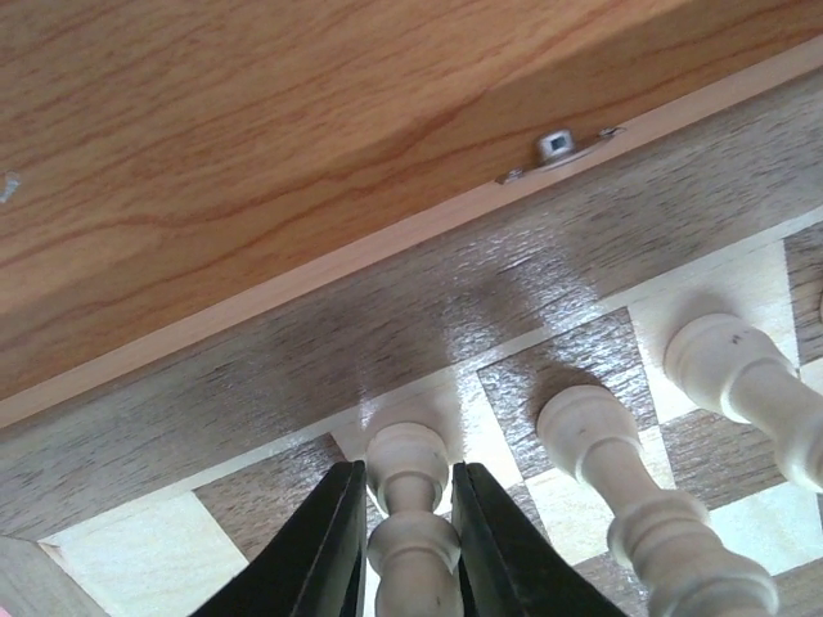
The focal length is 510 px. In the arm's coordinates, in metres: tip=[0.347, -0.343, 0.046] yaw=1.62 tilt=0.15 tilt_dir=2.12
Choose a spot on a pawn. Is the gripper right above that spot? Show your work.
Pawn: at (661, 536)
Spot straight below the gripper: (410, 492)
Error right in the image ≈ 0.031 m
Error up in the image ≈ 0.013 m (as if seen from straight overhead; perspective puts the point's pixel below the landing spot)
Image right, in the arm's axes = (cos(yaw), sin(yaw)) = (cos(1.62), sin(1.62)) = (-0.049, 0.999)
Image up, in the arm's axes = (-sin(yaw), cos(yaw)) = (-0.999, -0.049)
Move = error right * image right + error up * image up = 0.031 * (-0.049, 0.999) + 0.013 * (-0.999, -0.049) = (-0.015, 0.030) m
Goal = tip + move = (0.347, -0.343) + (-0.015, 0.030) = (0.332, -0.313) m
Length of the move = sqrt((-0.015)^2 + 0.030^2) = 0.034 m
Lined up (within 0.02 m)? 0.034 >= 0.02, so no
